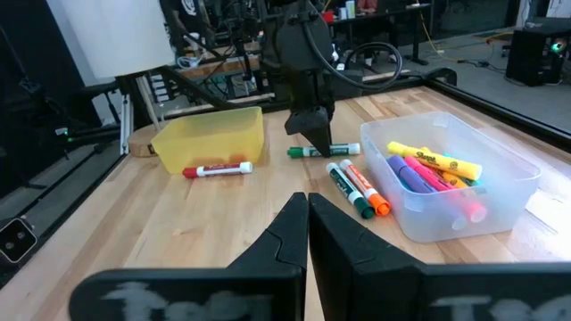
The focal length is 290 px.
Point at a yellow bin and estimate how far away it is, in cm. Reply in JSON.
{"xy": [212, 138], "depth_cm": 47.5}
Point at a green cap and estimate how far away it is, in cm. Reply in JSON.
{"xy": [366, 209], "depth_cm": 32.8}
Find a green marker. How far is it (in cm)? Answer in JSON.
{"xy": [351, 193], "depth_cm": 35.5}
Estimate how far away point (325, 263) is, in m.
0.081
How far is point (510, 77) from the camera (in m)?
3.143
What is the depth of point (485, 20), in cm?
479.8
